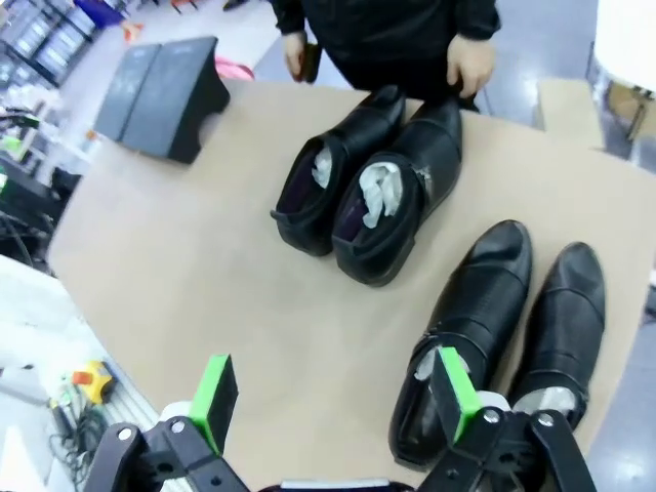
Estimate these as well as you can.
Which of the spot at (565, 306) and the spot at (229, 155) is at the greater distance from the camera? spot at (229, 155)
ok so the spot at (126, 278) and the spot at (513, 77), which one is further away from the camera in this shot spot at (513, 77)
Give me the range from the camera to the spot at (366, 309). In centimetres, please. 43.3
